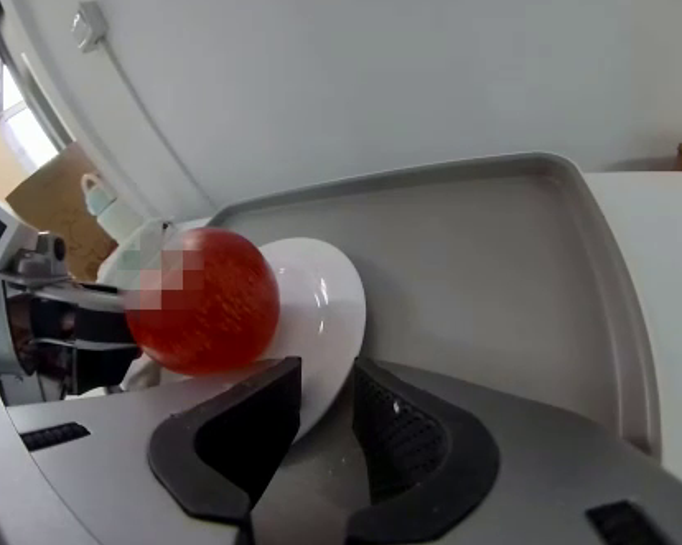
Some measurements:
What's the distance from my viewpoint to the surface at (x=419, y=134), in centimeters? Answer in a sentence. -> The surface at (x=419, y=134) has a depth from the camera of 31.8 centimeters.
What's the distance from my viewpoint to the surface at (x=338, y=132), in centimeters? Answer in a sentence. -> The surface at (x=338, y=132) has a depth from the camera of 34.8 centimeters.
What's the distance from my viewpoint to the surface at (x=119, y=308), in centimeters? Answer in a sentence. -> The surface at (x=119, y=308) has a depth from the camera of 11.7 centimeters.
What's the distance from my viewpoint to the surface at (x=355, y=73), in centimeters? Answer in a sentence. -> The surface at (x=355, y=73) has a depth from the camera of 27.2 centimeters.
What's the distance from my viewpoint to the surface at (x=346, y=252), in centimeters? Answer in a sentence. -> The surface at (x=346, y=252) has a depth from the camera of 18.5 centimeters.
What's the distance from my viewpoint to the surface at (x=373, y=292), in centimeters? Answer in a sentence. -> The surface at (x=373, y=292) has a depth from the camera of 15.5 centimeters.
